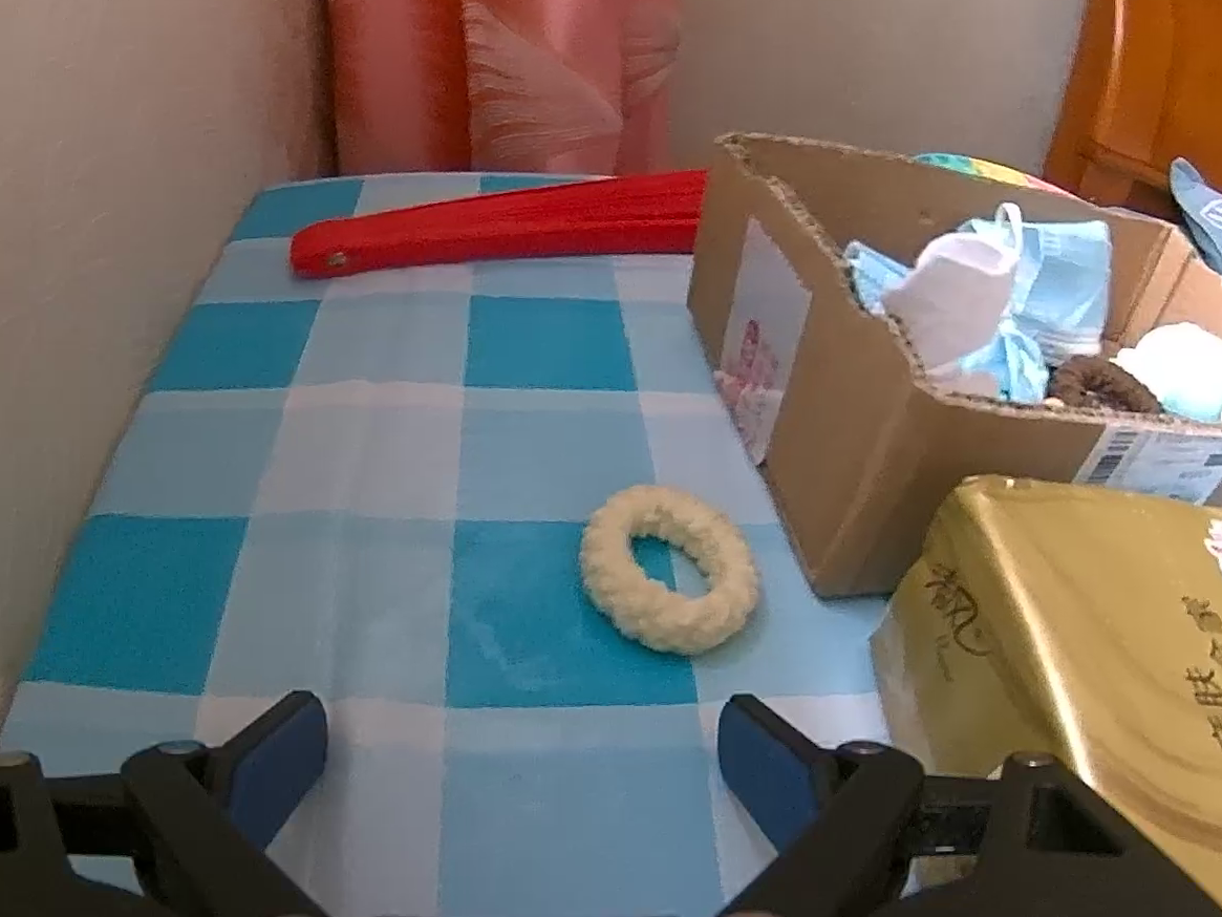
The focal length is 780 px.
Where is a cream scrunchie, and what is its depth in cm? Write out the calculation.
Position in the image: (646, 610)
Opposite edges: (604, 504), (734, 634)
Size in pixels = √((734 − 604)² + (634 − 504)²) = 184 px
Physical size ≈ 4.5 cm
Depth = focal length × physical size ÷ size in pixels = 780 × 4.5 ÷ 184 = 19.1 cm
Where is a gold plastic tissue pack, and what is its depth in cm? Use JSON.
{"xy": [1112, 633], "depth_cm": 10.5}
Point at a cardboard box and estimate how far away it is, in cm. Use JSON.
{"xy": [856, 448], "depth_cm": 16.2}
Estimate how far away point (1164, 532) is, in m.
0.122
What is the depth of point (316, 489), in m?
0.209
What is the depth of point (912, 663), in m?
0.151
